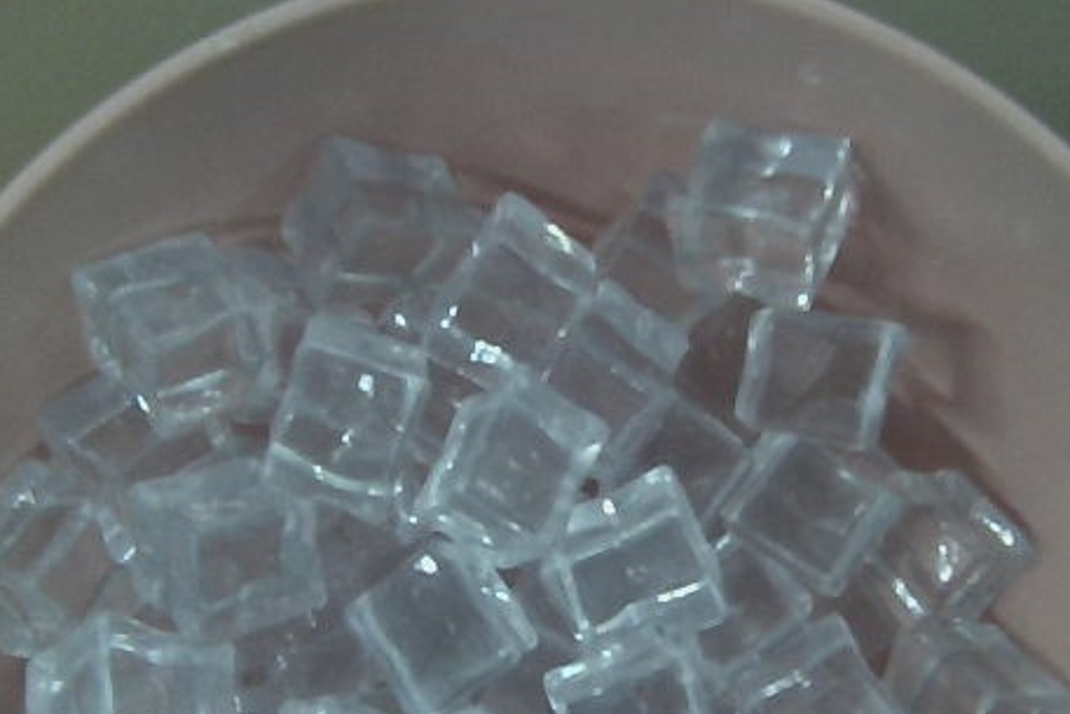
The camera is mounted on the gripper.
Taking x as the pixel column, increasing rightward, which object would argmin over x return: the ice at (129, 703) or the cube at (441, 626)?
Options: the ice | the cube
the ice
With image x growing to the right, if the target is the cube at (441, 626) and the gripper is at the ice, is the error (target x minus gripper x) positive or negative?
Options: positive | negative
positive
